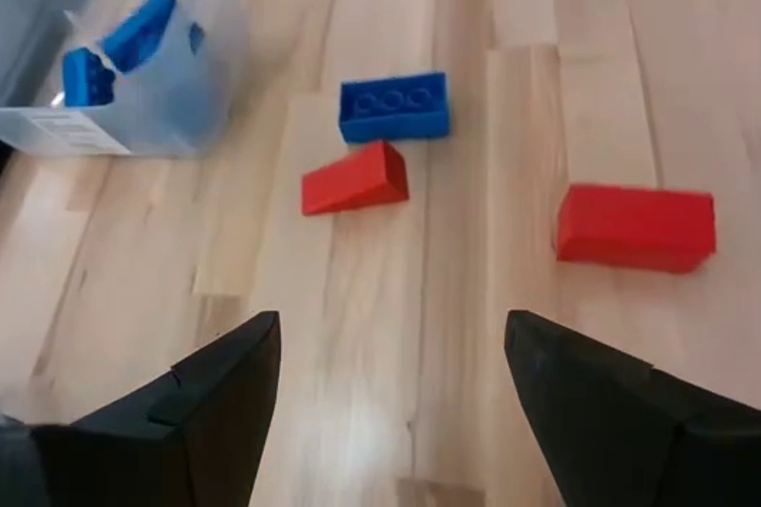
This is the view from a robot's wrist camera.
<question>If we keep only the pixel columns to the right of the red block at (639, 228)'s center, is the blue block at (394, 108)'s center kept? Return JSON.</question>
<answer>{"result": "no"}</answer>
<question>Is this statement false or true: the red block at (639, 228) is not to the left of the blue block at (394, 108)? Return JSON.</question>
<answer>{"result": "true"}</answer>
